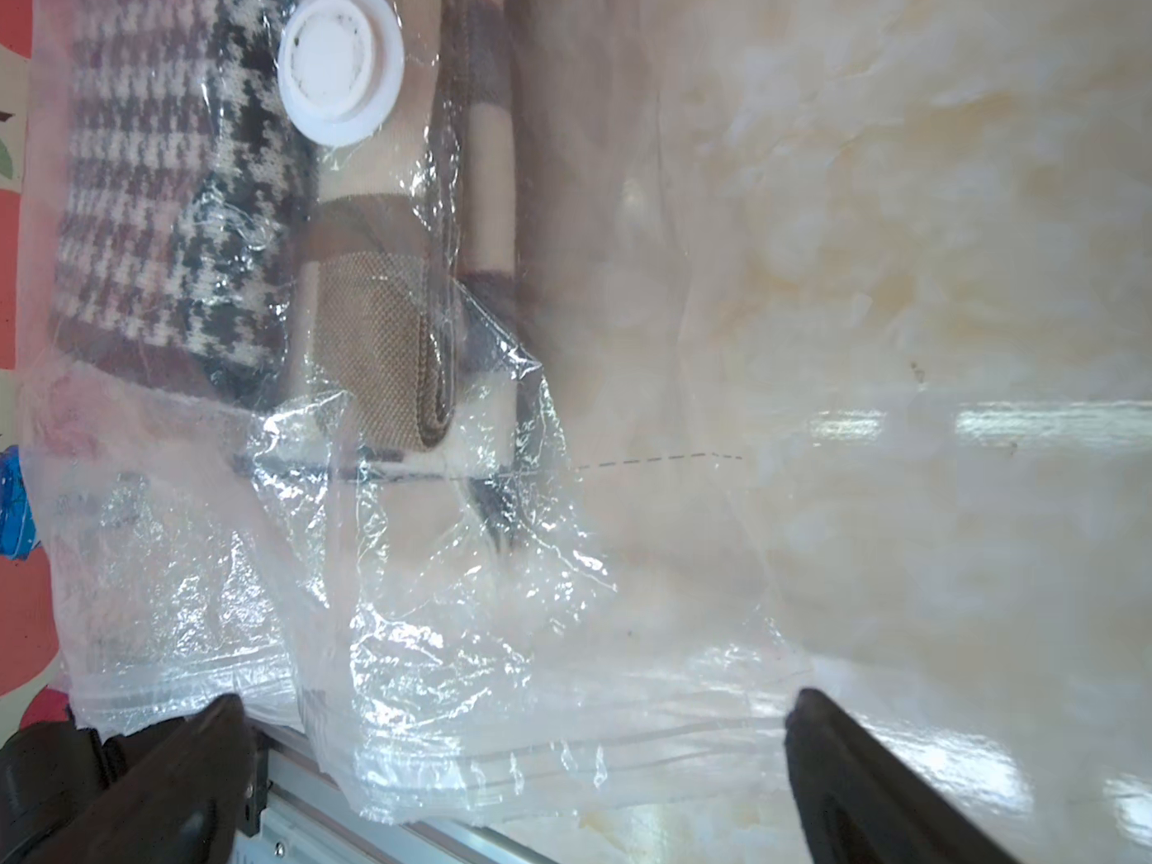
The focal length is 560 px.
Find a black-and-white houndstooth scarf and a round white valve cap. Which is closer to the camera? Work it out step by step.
Black-and-white houndstooth scarf: at (191, 170), depth ≈ 22.5 cm
Round white valve cap: at (339, 57), depth ≈ 19.8 cm
Comparison: 19.8 < 22.5
Closer to the camera: round white valve cap
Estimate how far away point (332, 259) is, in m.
0.218
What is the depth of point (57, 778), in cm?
35.8
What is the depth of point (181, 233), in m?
0.226
